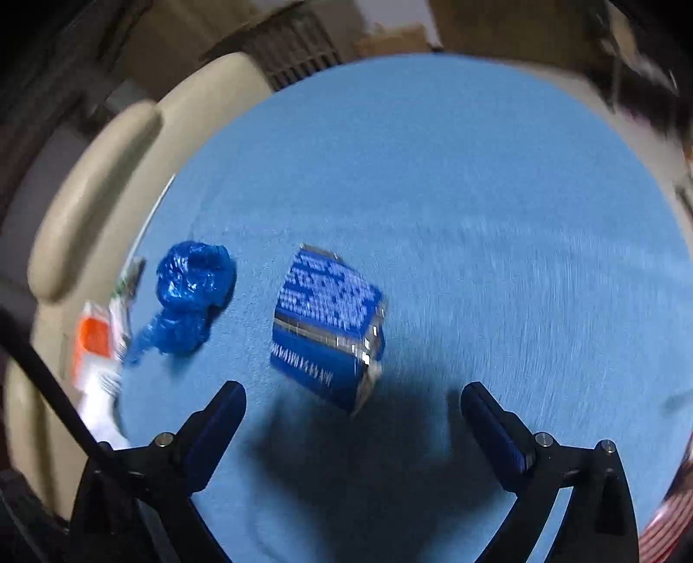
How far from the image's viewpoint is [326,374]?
0.14 m

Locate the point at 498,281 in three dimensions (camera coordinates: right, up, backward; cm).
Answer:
(8.9, 1.4, -14.2)

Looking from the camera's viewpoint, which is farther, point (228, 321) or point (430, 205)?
point (228, 321)

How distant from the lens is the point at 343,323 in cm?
13.5

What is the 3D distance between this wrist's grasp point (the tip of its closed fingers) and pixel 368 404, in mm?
29

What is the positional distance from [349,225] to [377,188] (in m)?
0.04

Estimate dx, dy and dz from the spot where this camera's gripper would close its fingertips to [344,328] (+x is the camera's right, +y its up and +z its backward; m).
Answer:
(-0.004, 0.025, -0.005)

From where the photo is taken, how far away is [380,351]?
147mm

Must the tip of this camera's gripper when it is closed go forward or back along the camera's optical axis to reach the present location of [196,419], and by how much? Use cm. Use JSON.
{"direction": "back", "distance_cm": 5.2}

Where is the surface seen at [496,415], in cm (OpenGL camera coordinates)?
(5.5, -4.2, -8.3)

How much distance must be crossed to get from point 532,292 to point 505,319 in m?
0.03

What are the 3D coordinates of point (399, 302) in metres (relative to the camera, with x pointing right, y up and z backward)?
(0.031, 0.002, -0.162)

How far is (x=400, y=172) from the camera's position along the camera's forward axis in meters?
0.20

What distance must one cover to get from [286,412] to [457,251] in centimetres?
15.2

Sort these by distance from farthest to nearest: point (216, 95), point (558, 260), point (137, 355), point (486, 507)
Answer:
1. point (216, 95)
2. point (137, 355)
3. point (558, 260)
4. point (486, 507)

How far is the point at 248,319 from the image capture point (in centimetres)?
20.5

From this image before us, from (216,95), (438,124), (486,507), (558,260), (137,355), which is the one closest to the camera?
(486,507)

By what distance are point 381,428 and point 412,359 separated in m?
0.04

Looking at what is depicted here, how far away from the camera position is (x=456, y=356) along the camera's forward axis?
0.14 metres

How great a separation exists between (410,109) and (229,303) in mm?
281

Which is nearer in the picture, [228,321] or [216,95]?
[228,321]

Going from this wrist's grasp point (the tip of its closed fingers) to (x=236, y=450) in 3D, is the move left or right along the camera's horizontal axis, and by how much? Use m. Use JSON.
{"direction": "left", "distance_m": 0.086}

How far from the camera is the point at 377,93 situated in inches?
10.91

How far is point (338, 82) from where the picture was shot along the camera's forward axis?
1.117ft

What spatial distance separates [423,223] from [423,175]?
5.2cm

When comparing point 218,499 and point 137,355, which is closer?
point 218,499

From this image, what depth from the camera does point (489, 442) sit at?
82 millimetres
